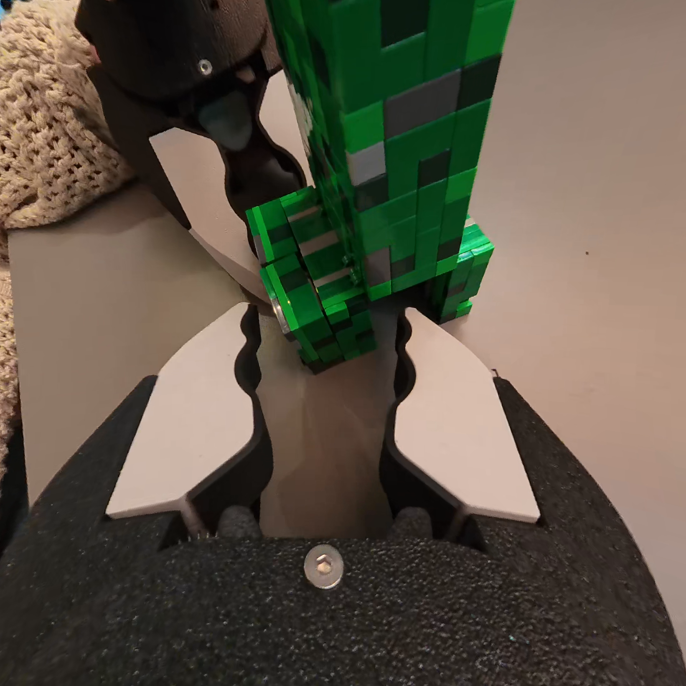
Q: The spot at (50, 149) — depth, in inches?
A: 8.0 in.
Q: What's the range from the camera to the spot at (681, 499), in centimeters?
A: 12.6 cm.
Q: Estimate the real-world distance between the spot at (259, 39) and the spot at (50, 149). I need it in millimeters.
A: 165 mm.
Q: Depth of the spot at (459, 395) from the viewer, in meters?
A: 0.087 m.
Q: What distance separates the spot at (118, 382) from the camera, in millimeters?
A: 176 mm.
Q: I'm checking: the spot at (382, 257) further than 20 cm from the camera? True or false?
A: False.
